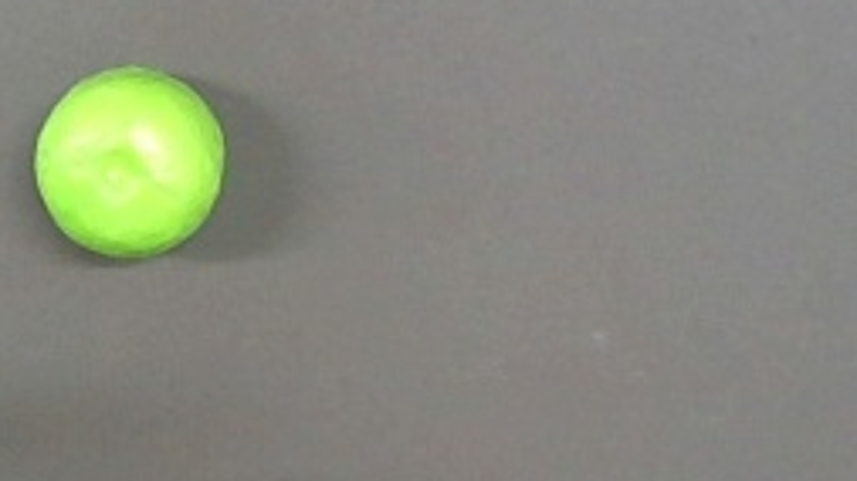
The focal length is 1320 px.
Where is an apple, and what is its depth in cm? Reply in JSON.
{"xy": [133, 164], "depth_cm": 50.5}
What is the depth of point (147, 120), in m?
0.508
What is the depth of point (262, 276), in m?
0.586
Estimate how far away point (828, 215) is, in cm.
57.9
